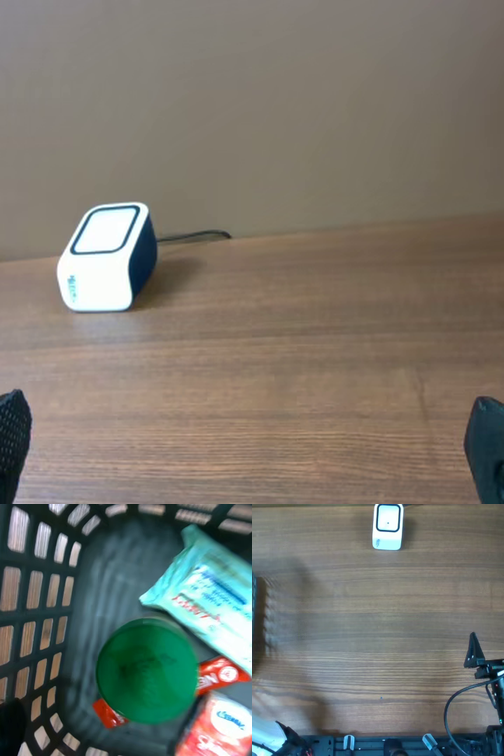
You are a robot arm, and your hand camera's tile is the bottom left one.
remaining stroke from the jaw tips to the light-blue wipes pack near (230, 596) = 10cm
forward distance from the fingertips along the gripper's pointing direction to the green round lid near (144, 671) = 4cm
jaw tip to the red packet near (227, 724) distance = 14cm
lateral correction for the light-blue wipes pack near (230, 596) = right
Image vertical correction to aim the jaws at the light-blue wipes pack near (230, 596) = up
